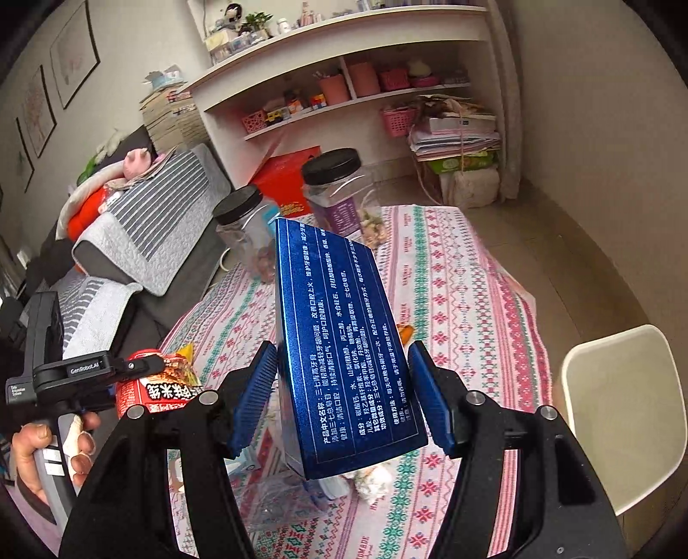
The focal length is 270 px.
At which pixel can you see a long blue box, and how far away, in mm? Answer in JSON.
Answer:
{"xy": [344, 344], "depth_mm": 116}

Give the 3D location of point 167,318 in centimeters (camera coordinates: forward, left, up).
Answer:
(72.2, 58.1, -12.3)

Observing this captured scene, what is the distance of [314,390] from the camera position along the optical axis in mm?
98

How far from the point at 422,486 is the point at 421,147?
2.959 feet

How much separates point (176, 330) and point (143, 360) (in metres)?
0.326

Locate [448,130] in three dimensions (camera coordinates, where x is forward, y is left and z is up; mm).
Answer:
(741, -353, 510)

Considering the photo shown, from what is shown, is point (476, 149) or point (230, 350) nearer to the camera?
point (230, 350)

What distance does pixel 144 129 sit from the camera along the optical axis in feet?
2.537

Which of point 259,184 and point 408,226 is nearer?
point 408,226

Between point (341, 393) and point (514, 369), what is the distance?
0.242 metres

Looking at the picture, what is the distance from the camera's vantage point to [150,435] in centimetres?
5.7

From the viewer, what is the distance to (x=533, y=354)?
0.242m

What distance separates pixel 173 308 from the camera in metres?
0.759

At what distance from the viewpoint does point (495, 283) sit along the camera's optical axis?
330 millimetres

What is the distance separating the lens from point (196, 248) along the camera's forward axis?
0.911 meters

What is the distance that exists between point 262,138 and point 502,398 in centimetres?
126.4

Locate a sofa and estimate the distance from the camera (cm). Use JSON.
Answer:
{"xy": [151, 224], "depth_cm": 68.4}

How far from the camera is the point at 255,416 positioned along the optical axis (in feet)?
0.272

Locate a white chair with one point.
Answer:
[624,409]

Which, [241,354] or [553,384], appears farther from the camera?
[241,354]
